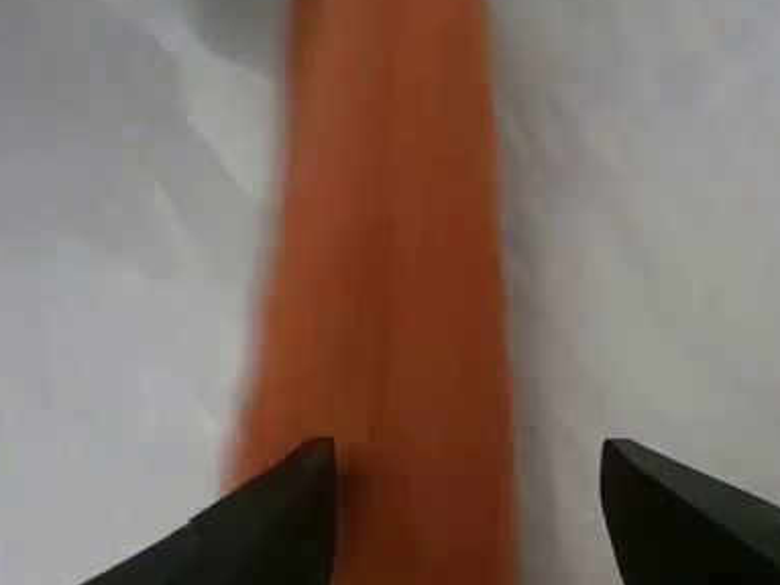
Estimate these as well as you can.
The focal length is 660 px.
Query: Going by the picture from the wrist, should the gripper shift up or shift down to point at the towel seen at (385, 292)?
Result: I'd say up.
Query: What's the horizontal offset of the towel seen at (385, 292) from the tool tip in this view?
Result: Best guess: 1.9 cm left.
Query: After a 4.3 cm push forward along its pointing axis, is the end effector still shy of the towel seen at (385, 292)? (yes/no)
Result: Yes.
